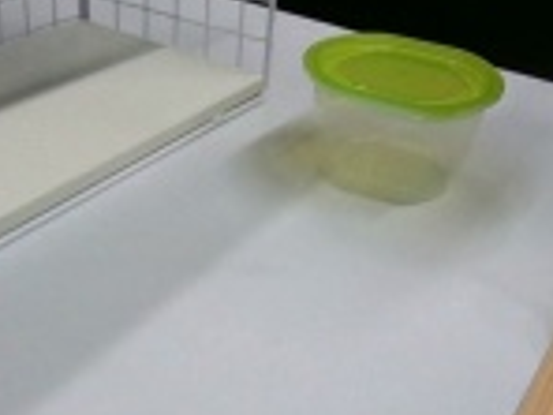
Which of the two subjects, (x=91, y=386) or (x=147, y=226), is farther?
(x=147, y=226)

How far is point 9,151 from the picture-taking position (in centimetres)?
40.5

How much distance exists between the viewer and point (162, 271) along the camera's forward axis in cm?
35.4

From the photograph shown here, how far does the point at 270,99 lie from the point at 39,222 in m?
0.204

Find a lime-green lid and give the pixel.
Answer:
[405, 72]

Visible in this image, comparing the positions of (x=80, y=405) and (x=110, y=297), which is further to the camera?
(x=110, y=297)

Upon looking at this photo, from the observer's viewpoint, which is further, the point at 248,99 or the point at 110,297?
the point at 248,99

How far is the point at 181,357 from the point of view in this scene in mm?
307

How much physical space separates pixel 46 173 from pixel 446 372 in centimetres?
20.8

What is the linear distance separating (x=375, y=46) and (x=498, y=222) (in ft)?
0.401

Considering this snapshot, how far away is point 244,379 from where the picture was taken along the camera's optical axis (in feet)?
0.985

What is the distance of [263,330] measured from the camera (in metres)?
0.326

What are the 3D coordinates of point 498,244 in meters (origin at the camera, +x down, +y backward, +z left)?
(0.019, -0.402, -0.110)

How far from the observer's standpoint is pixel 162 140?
44.3 centimetres

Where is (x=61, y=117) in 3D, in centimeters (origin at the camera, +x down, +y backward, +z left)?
(-4.9, -44.4, 11.8)

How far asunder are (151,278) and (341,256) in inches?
3.54

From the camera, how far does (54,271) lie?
346mm

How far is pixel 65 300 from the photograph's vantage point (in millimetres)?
328
